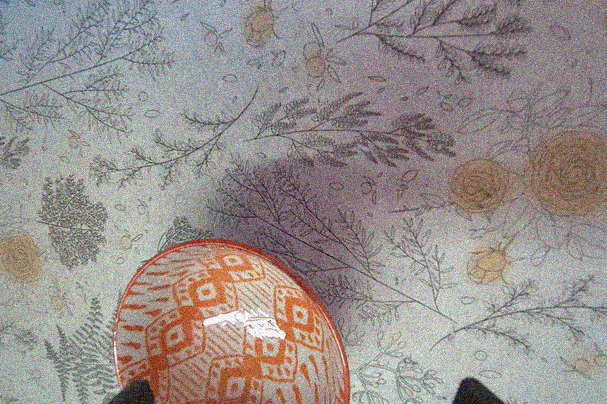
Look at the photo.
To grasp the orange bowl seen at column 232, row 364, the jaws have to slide left.
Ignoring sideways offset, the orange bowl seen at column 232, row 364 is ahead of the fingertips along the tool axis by seven centimetres.
